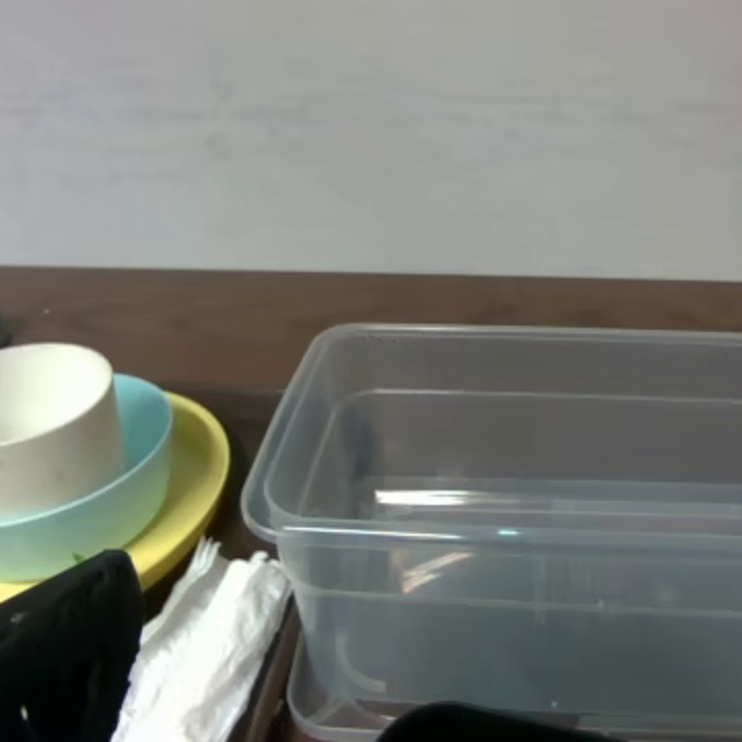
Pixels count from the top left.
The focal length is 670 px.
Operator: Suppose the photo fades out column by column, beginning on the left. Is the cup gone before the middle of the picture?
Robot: yes
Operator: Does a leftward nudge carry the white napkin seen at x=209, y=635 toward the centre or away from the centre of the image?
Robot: away from the centre
